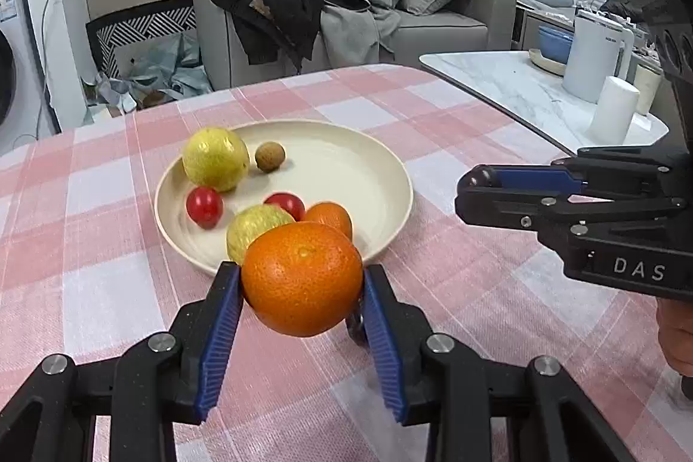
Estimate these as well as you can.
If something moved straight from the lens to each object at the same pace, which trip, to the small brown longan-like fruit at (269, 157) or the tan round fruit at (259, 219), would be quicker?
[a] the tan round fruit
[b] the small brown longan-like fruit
[a]

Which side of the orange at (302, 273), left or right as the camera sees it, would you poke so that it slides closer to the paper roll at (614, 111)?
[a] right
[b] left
[b]

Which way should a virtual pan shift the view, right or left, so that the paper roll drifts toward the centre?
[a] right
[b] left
[a]

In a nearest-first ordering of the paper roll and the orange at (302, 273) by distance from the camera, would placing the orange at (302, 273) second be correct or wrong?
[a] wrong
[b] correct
[a]

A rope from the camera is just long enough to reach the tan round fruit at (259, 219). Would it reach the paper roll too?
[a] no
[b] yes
[a]

